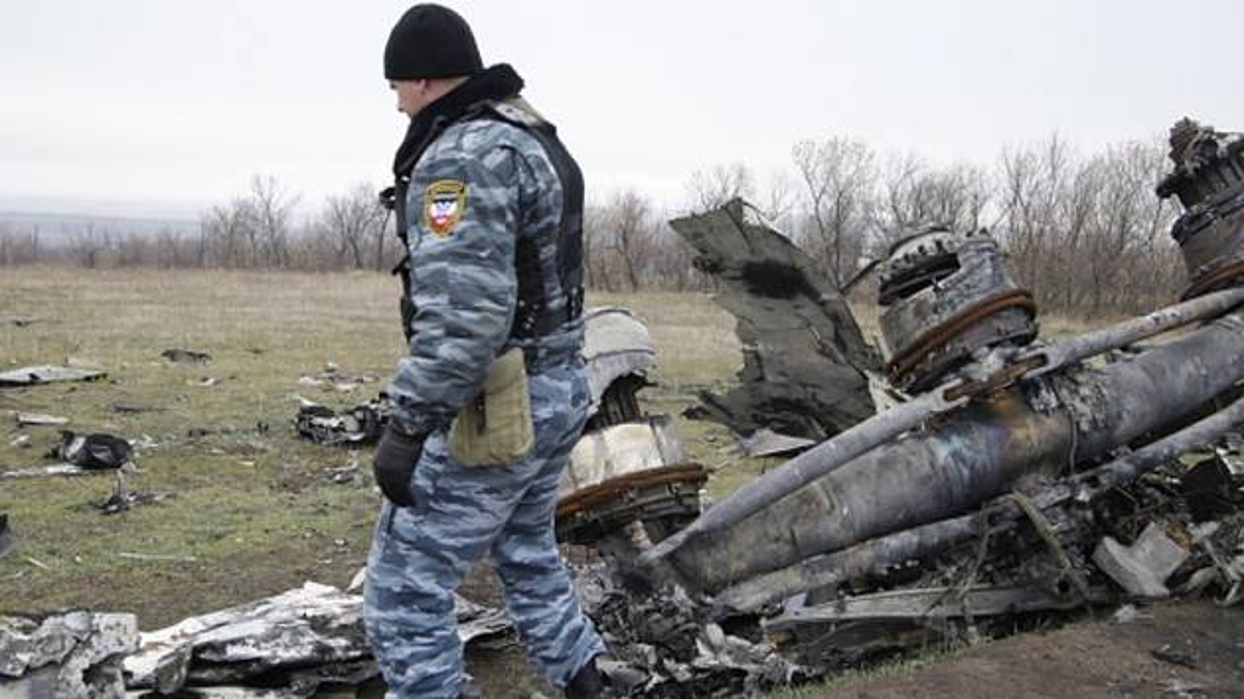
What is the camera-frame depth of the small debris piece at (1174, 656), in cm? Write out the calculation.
Edges: (1150, 650), (1197, 664)
Physical size parallel to the image plane ~ 17.8 cm
Size in pixels = sqrt((1197 - 1150)**2 + (664 - 650)**2) = 49 px
Focal length ~ 1170 px
Distance from the camera = focal length * physical size / size in pixels = 1170 * 17.8 / 49 = 425.0 cm
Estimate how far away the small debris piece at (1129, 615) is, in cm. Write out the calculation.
Edges: (1112, 616), (1147, 610)
Physical size parallel to the image plane ~ 14.6 cm
Size in pixels = sqrt((1147 - 1112)**2 + (616 - 610)**2) = 36 px
Distance from the camera = focal length * physical size / size in pixels = 1170 * 14.6 / 36 = 474.5 cm
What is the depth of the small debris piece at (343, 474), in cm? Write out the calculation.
Edges: (324, 477), (362, 468)
Physical size parallel to the image plane ~ 28.8 cm
Size in pixels = sqrt((362 - 324)**2 + (477 - 468)**2) = 39 px
Distance from the camera = focal length * physical size / size in pixels = 1170 * 28.8 / 39 = 864.0 cm
